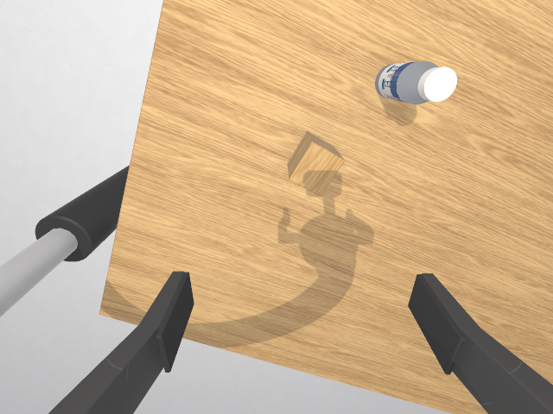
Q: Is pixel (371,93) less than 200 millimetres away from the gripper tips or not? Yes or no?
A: No.
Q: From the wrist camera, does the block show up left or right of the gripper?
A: Right.
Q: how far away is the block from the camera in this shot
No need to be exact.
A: Approx. 353 millimetres.
